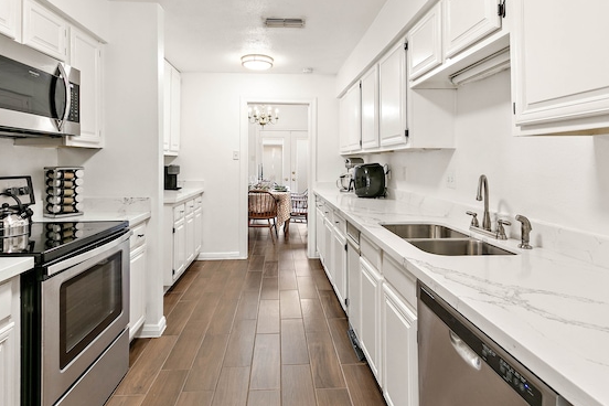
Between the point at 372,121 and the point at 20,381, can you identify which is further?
the point at 372,121

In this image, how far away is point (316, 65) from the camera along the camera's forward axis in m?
4.64

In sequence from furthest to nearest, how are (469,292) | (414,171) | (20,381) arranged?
(414,171), (20,381), (469,292)

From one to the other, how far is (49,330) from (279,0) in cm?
257

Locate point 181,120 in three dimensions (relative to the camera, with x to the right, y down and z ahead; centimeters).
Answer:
(-157, -105, 493)

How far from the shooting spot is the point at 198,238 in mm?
4770

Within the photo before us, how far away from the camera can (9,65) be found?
1.66 metres

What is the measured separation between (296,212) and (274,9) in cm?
556

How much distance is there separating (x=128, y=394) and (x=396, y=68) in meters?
2.65

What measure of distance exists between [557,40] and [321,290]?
10.1 ft

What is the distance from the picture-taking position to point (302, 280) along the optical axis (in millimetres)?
4191

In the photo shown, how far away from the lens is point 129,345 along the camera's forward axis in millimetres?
2494

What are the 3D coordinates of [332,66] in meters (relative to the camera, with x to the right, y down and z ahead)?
(0.33, -1.62, 4.69)

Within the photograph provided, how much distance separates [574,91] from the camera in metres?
1.06

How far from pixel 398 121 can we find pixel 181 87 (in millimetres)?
3219

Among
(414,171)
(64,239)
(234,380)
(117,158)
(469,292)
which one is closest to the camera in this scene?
(469,292)

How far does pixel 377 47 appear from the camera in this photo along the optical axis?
313cm

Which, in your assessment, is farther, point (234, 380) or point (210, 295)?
point (210, 295)

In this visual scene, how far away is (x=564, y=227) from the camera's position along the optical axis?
60.3 inches

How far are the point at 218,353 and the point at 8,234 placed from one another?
4.64 ft

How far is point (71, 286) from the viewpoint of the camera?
5.27ft

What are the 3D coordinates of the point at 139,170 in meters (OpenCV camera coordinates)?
(-1.18, -0.23, 2.74)

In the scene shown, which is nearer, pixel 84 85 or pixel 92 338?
pixel 92 338
